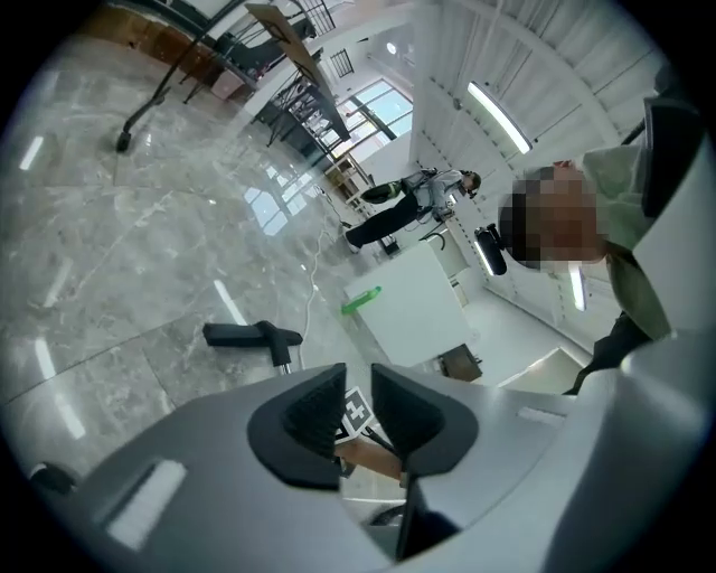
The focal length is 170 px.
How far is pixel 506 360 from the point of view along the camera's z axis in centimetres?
259.2

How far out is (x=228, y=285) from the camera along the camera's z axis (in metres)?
0.373

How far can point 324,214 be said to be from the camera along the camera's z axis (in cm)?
152.1

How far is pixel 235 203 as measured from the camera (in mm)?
526

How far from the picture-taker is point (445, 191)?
49.44 inches

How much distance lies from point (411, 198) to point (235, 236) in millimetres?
1393

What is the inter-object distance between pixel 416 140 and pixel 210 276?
5.718m

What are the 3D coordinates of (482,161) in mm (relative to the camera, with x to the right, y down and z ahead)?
(2347, -2273, 2277)

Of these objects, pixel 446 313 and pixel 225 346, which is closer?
pixel 225 346

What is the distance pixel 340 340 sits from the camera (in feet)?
2.239

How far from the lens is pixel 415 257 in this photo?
852 mm

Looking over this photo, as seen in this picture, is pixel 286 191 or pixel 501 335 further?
pixel 501 335

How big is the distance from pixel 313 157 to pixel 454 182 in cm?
229.6

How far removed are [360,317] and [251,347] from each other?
699 millimetres

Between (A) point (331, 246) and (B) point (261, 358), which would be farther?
(A) point (331, 246)

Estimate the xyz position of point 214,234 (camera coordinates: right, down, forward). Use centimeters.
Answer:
(-40.7, -14.3, 39.1)

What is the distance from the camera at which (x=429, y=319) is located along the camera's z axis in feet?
2.991

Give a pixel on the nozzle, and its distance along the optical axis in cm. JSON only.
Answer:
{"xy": [252, 334], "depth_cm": 32.6}
